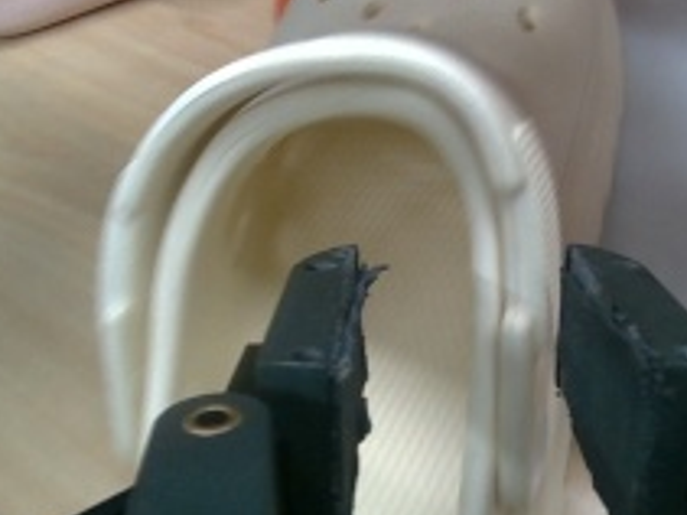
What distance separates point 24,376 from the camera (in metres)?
0.255

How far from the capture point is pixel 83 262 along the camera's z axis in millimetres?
276

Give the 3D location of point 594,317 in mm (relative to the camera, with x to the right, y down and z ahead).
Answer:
(31, 7, 84)

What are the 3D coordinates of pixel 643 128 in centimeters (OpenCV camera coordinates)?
(9.5, -4.1, 21.7)

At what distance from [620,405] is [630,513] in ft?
0.038

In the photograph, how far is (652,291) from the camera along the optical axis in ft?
0.275

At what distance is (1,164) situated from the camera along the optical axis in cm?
32.3

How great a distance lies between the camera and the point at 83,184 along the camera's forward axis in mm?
300

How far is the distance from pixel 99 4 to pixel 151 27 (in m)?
0.038

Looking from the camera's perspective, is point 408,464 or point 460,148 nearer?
point 460,148

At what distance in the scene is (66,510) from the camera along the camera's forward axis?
0.222 m

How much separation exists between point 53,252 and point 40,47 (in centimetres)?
13.5

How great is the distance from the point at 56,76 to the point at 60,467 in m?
0.195

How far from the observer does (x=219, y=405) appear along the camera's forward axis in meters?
0.073

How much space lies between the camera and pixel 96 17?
0.363m

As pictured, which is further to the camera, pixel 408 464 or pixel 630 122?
pixel 630 122

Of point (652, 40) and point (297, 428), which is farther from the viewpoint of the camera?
point (652, 40)

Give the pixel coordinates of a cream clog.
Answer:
[434, 187]
